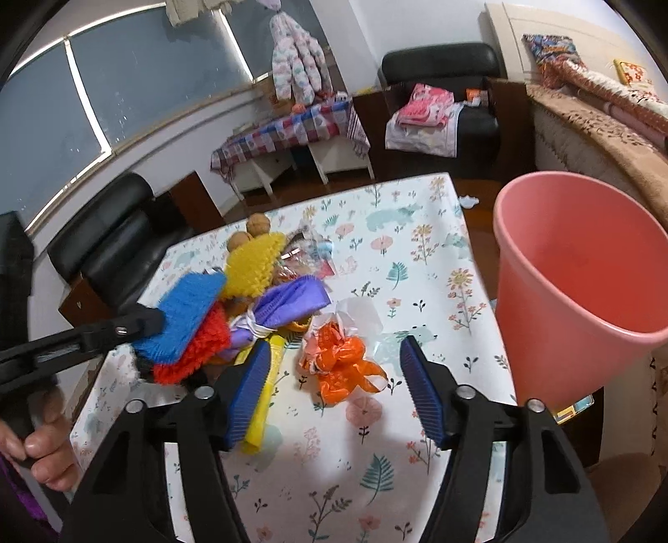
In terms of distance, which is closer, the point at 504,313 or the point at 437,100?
the point at 504,313

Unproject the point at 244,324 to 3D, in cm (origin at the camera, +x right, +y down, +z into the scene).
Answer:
(-7.1, 3.8, 19.3)

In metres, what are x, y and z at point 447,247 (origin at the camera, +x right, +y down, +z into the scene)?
(0.102, -0.026, 0.217)

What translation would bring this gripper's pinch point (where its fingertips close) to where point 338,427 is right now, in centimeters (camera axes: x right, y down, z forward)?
(0.1, 6.0, 1.5)

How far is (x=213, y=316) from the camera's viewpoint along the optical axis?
175 millimetres

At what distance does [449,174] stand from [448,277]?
4.091 feet

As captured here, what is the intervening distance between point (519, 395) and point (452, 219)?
21.5cm

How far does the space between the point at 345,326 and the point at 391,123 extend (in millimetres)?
1299

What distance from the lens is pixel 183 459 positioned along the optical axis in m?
0.04

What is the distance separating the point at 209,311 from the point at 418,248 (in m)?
0.19

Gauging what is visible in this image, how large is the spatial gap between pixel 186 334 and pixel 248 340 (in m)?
0.05

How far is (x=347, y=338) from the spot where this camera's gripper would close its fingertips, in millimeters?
19

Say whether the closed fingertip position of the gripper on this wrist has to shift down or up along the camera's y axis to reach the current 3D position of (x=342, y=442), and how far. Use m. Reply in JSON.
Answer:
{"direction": "down", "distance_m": 0.067}

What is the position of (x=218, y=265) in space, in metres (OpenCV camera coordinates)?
(-0.171, -0.016, 0.349)

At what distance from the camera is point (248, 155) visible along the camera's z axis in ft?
5.56

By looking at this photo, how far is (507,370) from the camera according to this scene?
0.12 m

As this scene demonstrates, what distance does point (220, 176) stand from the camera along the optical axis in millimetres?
1939

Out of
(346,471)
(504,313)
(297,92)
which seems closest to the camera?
(346,471)

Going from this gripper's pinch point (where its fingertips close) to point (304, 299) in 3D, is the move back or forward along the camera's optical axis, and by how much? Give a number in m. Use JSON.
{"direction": "forward", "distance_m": 0.068}

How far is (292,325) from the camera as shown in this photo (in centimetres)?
19.4

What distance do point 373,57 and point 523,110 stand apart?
116.1 cm

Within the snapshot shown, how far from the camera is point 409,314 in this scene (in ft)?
0.62

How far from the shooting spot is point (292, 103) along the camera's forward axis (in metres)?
1.50

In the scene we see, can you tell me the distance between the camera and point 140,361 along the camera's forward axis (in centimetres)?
15.1

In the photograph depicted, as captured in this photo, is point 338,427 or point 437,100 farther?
point 437,100

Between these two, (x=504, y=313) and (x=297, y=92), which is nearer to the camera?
(x=504, y=313)

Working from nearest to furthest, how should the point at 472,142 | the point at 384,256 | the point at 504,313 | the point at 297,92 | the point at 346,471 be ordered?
the point at 346,471, the point at 504,313, the point at 384,256, the point at 472,142, the point at 297,92
